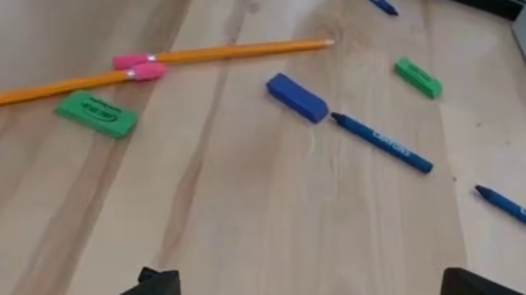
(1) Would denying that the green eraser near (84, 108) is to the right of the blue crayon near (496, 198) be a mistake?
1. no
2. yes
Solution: 1
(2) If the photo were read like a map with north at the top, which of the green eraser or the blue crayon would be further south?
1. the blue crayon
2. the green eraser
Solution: 1
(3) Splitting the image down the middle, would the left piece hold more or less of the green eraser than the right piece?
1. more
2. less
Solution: 1
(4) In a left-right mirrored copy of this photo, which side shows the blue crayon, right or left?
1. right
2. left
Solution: 2
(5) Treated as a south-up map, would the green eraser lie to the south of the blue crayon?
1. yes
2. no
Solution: 1
